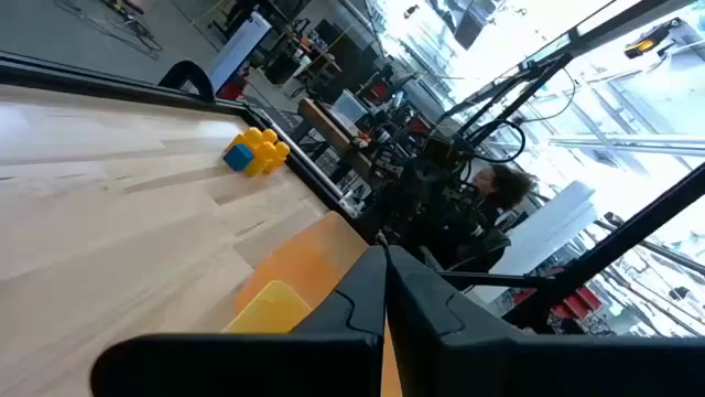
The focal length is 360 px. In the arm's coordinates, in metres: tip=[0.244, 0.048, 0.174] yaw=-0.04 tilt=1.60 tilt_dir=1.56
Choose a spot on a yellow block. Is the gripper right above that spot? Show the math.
Yellow block: at (278, 309)
Spot straight below the gripper: below the picture
Gap right in the picture ≈ 0.033 m
Gap up in the picture ≈ 0.159 m
Picture right, in the arm's axes = (cos(yaw), sin(yaw)) = (cos(-0.04), sin(-0.04)) = (0.999, -0.040)
Picture up, in the arm's axes = (-sin(yaw), cos(yaw)) = (0.040, 0.999)
Move = gap right · picture right + gap up · picture up = 0.033 · (0.999, -0.040) + 0.159 · (0.040, 0.999) = (0.039, 0.158) m
Goal = tip + move = (0.244, 0.048) + (0.039, 0.158) = (0.283, 0.206) m
Length of the move = √(0.039² + 0.158²) = 0.163 m
Lined up (within 0.02 m)? 0.163 ≥ 0.02, so no
